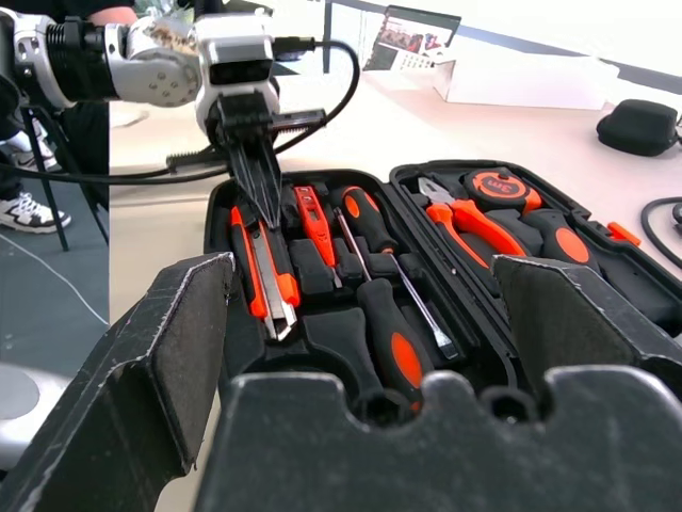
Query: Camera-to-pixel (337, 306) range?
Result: That's 0.261 m.
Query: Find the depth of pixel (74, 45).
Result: I'd estimate 0.308 m.
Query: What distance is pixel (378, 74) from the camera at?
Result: I'd estimate 0.781 m.
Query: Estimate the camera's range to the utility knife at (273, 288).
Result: That's 0.250 m.
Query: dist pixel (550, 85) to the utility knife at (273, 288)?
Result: The distance is about 0.620 m.
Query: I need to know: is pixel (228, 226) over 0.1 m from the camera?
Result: yep
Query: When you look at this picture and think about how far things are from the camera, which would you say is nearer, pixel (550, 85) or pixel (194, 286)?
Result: Pretty sure it's pixel (194, 286).
